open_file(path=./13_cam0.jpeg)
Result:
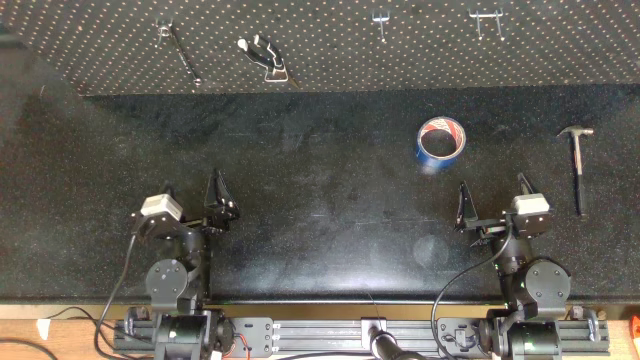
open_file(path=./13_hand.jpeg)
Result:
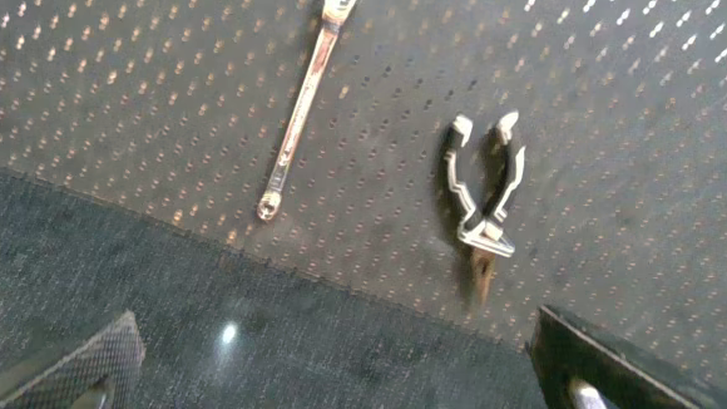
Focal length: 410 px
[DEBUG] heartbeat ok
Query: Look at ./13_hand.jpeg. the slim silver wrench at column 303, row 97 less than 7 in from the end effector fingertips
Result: nope
